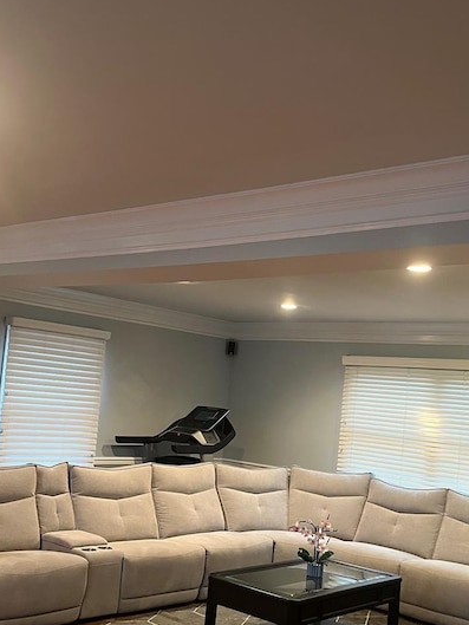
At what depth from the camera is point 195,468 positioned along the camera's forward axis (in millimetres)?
6764

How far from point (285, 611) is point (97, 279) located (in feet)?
7.20

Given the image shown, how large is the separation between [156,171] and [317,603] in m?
2.77

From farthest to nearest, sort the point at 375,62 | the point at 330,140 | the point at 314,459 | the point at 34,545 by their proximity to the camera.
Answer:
the point at 314,459, the point at 34,545, the point at 330,140, the point at 375,62

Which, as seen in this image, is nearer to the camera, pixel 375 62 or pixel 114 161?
pixel 375 62

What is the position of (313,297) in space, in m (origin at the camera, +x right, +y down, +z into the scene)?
(0.64, -0.12, 6.13)

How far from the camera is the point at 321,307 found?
6.78 m

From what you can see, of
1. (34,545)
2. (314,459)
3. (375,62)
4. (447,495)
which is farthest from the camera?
(314,459)

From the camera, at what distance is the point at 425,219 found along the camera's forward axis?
9.39 ft

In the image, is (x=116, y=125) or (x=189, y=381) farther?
(x=189, y=381)

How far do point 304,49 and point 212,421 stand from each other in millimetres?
5792

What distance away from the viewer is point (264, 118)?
2557 millimetres

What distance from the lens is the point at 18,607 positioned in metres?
4.59

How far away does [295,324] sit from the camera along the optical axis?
26.8ft

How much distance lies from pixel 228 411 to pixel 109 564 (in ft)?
9.77

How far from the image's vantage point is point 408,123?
2.48 m

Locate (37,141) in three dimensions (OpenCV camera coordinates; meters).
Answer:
(-0.76, -0.66, 2.97)

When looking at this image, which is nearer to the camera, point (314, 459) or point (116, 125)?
point (116, 125)

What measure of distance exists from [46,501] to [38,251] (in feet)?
6.66

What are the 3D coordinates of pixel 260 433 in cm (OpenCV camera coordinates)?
(29, 135, 844)

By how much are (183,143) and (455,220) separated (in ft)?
3.41

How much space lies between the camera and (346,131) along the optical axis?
8.52ft

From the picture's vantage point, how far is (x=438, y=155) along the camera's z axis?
272 centimetres
